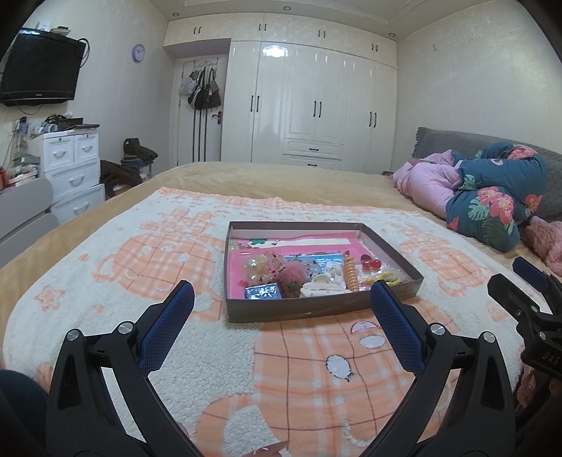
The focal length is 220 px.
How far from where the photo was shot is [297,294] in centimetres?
27.2

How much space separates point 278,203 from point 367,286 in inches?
16.70

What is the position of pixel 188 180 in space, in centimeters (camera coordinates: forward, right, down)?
(93.4, -43.2, -20.3)

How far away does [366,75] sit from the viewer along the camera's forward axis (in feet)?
7.560

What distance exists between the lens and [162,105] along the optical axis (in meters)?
2.466

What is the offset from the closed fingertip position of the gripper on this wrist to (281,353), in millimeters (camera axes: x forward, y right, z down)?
(68, 2, 101)

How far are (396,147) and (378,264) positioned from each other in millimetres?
2972

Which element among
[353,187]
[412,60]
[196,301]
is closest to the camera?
[196,301]

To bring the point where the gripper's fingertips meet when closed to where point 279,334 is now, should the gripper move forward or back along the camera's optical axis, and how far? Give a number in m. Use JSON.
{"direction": "forward", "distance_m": 0.095}

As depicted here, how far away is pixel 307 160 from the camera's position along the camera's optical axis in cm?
272.9

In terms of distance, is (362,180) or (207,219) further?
(362,180)

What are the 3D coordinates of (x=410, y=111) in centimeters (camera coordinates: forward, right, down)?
(220.1, 171.3, -147.8)

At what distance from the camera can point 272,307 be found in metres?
0.235

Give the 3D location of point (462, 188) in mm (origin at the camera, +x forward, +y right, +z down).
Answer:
(655, 757, -146)

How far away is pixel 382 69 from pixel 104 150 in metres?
3.589

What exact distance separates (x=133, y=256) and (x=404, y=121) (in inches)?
125.08

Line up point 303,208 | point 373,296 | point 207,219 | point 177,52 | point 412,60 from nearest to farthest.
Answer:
1. point 373,296
2. point 207,219
3. point 303,208
4. point 412,60
5. point 177,52

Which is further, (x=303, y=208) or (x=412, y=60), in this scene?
(x=412, y=60)

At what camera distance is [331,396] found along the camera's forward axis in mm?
149

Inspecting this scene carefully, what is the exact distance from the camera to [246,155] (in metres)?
2.656

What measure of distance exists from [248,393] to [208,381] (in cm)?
3.8

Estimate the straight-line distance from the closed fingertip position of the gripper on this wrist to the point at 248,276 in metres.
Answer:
0.158

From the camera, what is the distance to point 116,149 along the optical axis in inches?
66.44

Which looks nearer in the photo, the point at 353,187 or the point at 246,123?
the point at 353,187

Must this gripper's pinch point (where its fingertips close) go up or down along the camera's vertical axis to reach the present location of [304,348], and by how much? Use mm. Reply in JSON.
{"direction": "down", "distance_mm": 101}

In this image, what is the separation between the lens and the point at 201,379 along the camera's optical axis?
15.4cm

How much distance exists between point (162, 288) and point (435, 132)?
2469 millimetres
